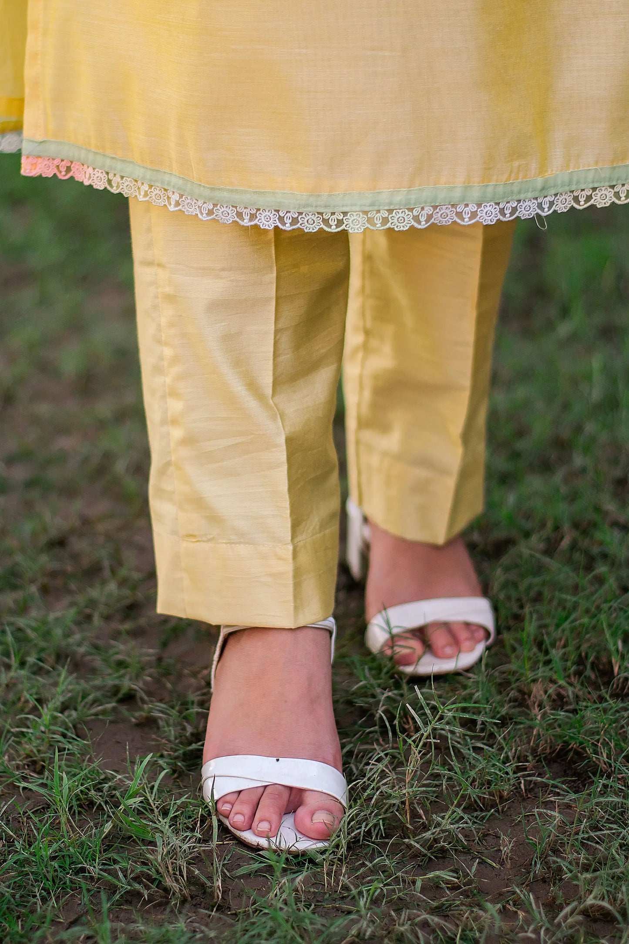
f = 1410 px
Can you tell me whether the surface at [546, 145] or the surface at [35, 557] is closer to the camera?
A: the surface at [546, 145]
B: the surface at [35, 557]
Answer:
A
Report the depth value at the yellow trousers at [284, 400].
A: 35.0 inches
B: 18.9 inches
Answer:
A
What is the depth value of the white sandal at [270, 773]?
A: 50.0 inches
B: 25.3 inches
C: 35.5 inches
D: 70.2 inches
Answer:
C
Depth of the surface at [268, 750] from the viewer?
A: 10.1 inches
B: 19.0 inches
C: 67.7 inches
D: 35.9 inches
Answer:
D
what is distance of the surface at [151, 92] to the camera
A: 6.7 inches
B: 70.3 inches
C: 32.0 inches
D: 14.6 inches
Answer:
C
Checking: how far is the yellow trousers at [284, 400] from the white sandal at [270, 773]?
A: 9.4 inches
B: 14.2 inches
Answer:
A
